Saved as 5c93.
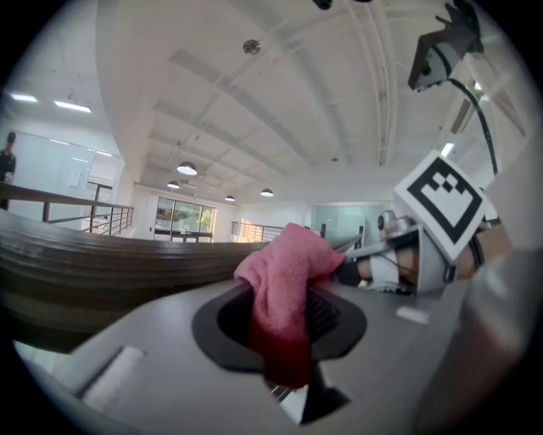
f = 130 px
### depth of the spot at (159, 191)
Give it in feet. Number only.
16.5

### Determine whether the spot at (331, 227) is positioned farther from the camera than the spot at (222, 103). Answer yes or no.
yes

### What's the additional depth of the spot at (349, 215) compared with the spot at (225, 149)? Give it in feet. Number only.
4.3

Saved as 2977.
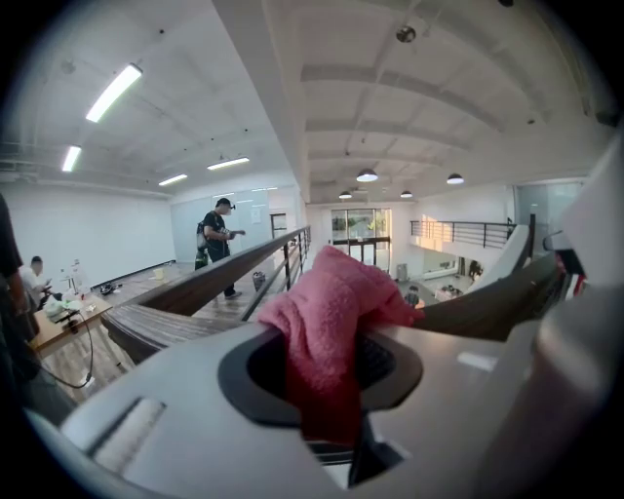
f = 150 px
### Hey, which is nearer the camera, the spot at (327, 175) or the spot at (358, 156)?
spot at (358, 156)

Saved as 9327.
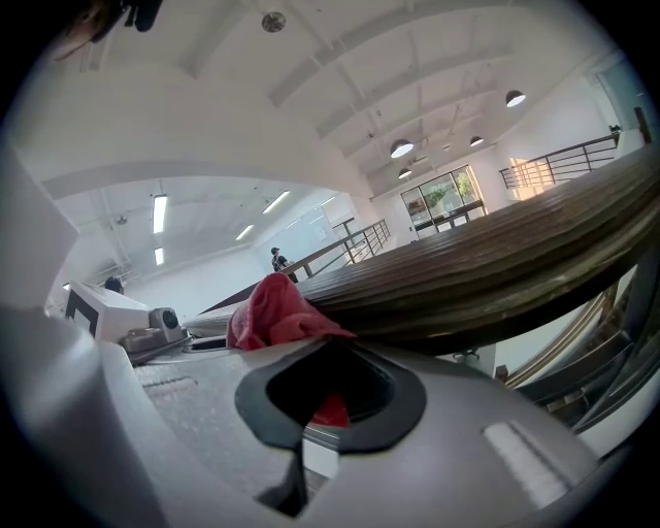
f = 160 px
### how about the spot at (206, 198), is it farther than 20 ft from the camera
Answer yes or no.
no

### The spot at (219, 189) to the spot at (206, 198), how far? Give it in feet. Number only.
1.4

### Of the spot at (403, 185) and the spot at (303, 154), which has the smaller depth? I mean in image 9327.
spot at (303, 154)

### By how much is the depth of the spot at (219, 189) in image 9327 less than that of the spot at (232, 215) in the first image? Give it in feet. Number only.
15.9

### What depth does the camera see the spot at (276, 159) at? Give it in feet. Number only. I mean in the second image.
13.9

